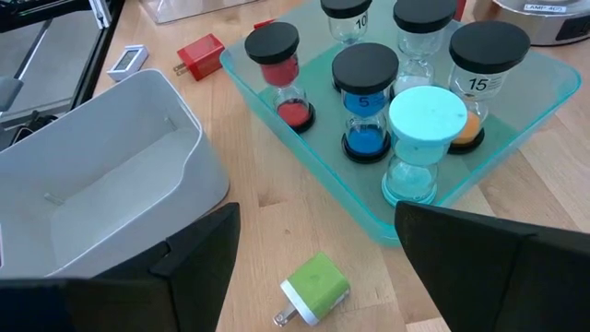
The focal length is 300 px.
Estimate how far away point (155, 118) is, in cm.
33.5
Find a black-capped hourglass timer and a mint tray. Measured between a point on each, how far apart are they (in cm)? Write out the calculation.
Black-capped hourglass timer: at (271, 44), depth ≈ 24.3 cm
Mint tray: at (544, 81), depth ≈ 22.9 cm
Difference across the image ≈ 21.4 cm
Depth difference = 24.3 - 22.9 = 1.4 cm
Total distance = sqrt(difference across the image^2 + depth difference^2) = sqrt(21.4^2 + 1.4^2) = 21.4 cm
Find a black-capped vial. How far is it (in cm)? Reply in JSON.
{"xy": [365, 64], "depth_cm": 21.0}
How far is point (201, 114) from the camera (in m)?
0.365
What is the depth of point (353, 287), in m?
0.226
